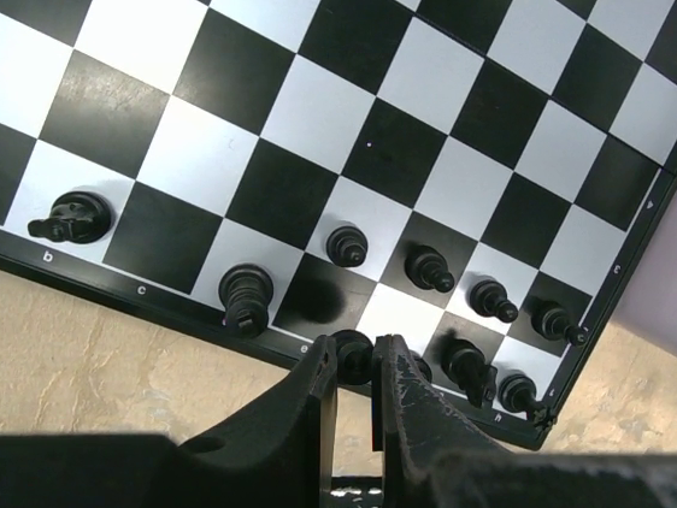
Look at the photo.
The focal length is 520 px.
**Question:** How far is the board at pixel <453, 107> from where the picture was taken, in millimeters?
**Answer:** 197 millimeters

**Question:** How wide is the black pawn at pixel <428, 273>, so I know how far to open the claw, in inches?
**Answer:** 0.6 inches

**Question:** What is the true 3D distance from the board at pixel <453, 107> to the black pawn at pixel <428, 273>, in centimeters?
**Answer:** 6.4 centimeters

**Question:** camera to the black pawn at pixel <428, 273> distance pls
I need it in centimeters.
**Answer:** 19.7 centimeters

